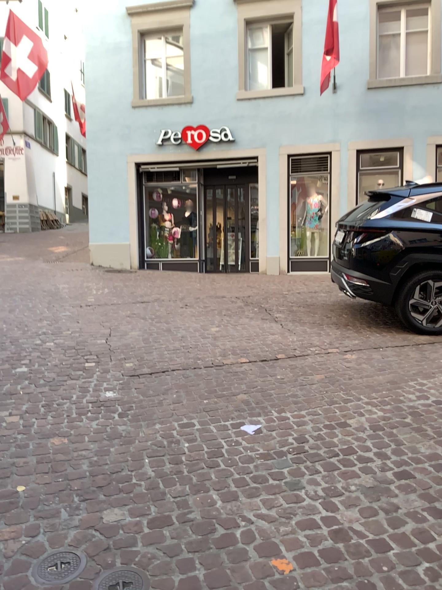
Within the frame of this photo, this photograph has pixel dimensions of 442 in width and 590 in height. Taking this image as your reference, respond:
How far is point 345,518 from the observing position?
2.22m

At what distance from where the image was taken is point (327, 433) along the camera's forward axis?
303cm

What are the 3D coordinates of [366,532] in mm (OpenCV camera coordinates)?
(626, 1038, 2125)

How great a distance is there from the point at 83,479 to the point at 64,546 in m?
0.49

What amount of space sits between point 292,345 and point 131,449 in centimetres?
241

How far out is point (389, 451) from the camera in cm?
280

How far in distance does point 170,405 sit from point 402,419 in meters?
1.57

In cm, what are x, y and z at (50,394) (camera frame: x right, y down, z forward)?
(-128, 75, 366)

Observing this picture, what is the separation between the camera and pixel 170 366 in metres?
4.28

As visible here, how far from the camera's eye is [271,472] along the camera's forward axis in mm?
2598

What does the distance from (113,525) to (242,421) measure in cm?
121

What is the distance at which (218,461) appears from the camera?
2711mm

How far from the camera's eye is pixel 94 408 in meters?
3.42

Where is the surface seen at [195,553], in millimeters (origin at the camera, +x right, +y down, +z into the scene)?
(-107, 1057, 1992)

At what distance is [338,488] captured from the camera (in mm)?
2451

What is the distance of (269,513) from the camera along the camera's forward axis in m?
2.25
